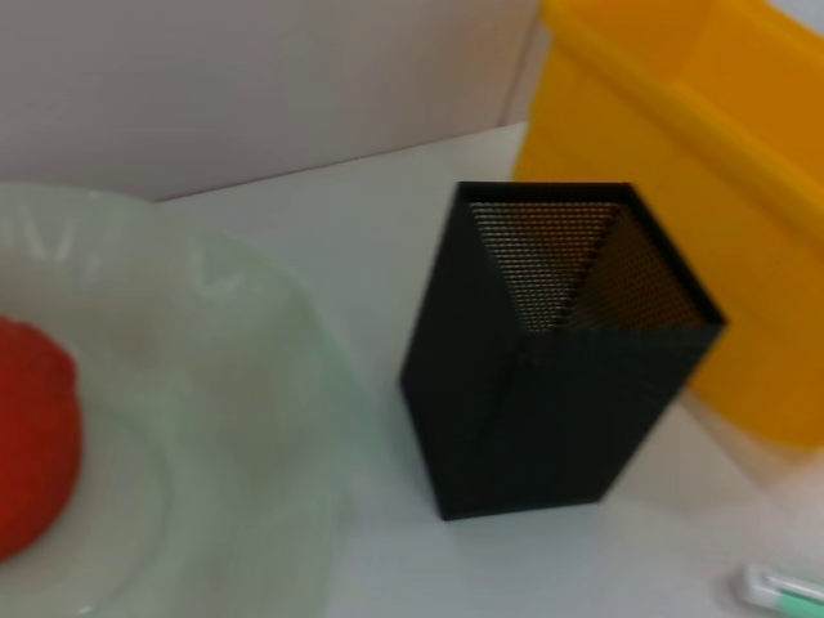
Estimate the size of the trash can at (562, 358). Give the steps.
Actual size ≈ 12.7 cm
Edges: (562, 184), (562, 504)
Size in pixels = 504 - 184 = 320 px
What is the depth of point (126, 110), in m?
0.35
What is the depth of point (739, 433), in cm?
37.1
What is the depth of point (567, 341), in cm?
23.4
